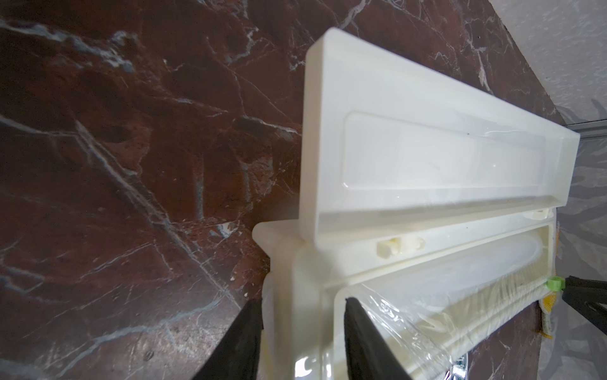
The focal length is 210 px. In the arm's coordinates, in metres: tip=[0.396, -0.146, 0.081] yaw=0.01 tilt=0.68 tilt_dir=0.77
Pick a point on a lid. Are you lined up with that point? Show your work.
Lid: at (420, 153)
Going straight down, the gripper lands at: (302, 309)
Error right in the picture ≈ 0.059 m
Error up in the picture ≈ 0.066 m
Picture right, in the arm's axes = (cos(yaw), sin(yaw)) = (cos(0.01), sin(0.01)) = (1.000, 0.010)
Picture up, in the arm's axes = (-sin(yaw), cos(yaw)) = (-0.010, 1.000)
Move = error right * picture right + error up * picture up = 0.059 * (1.000, 0.010) + 0.066 * (-0.010, 1.000) = (0.058, 0.067) m
Target = tip + move = (0.396, -0.146) + (0.058, 0.067) = (0.454, -0.079) m
Distance to move = sqrt(0.058^2 + 0.067^2) = 0.089 m
Lined up (within 0.02 m)? 0.089 >= 0.02, so no
